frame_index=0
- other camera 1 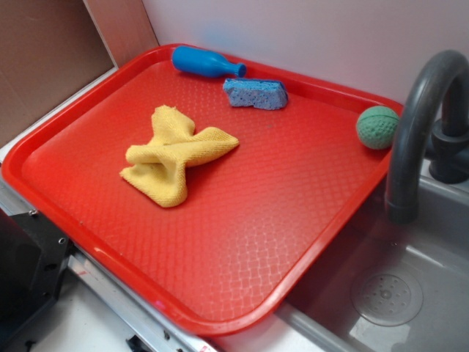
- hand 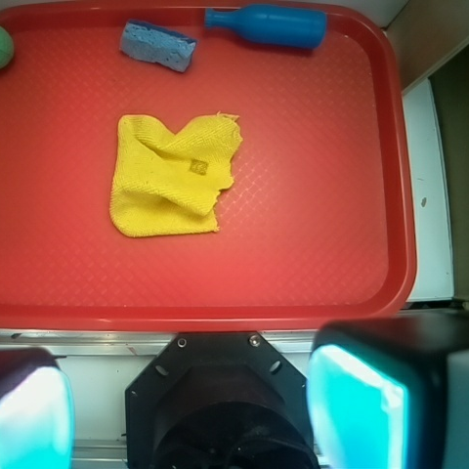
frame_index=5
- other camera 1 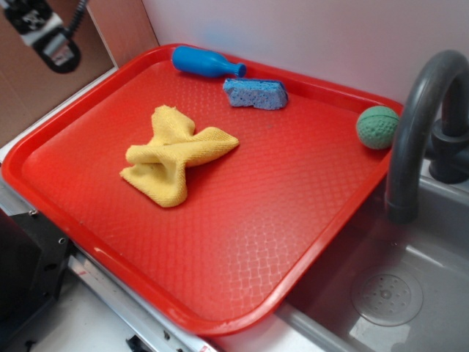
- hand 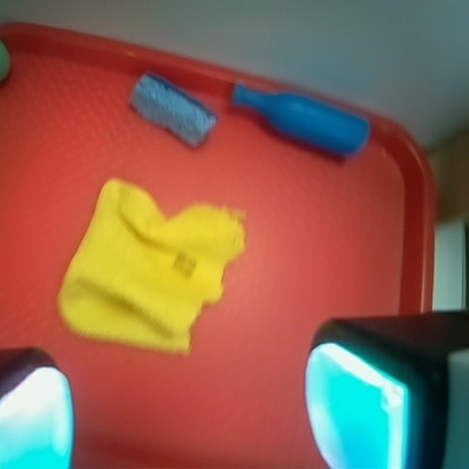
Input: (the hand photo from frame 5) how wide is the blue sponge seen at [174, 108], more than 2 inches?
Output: no
